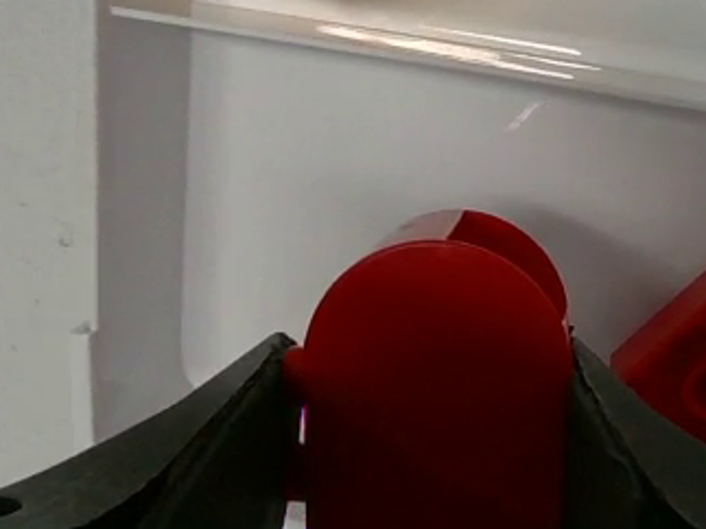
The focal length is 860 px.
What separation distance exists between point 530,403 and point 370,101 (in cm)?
9.1

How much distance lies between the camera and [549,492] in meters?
0.125

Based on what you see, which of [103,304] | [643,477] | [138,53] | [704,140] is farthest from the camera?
[103,304]

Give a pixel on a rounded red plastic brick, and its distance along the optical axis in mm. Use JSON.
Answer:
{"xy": [436, 510], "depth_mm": 129}

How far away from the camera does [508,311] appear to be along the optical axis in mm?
122

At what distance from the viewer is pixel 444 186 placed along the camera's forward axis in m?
0.192

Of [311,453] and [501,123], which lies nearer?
[311,453]

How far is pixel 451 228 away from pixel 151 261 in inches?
3.70

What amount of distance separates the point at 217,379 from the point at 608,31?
0.346ft

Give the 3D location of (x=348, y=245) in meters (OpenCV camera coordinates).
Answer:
(-0.001, -0.004, 0.204)

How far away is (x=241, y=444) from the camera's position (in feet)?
0.354

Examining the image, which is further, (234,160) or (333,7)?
(234,160)

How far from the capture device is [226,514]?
0.102 metres

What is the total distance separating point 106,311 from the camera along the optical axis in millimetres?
228

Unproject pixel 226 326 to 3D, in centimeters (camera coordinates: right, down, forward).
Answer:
(-3.1, 1.6, 22.3)

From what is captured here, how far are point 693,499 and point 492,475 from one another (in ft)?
0.171

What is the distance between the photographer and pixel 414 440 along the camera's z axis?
0.128 m

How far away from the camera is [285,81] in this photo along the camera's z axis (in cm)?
19.7
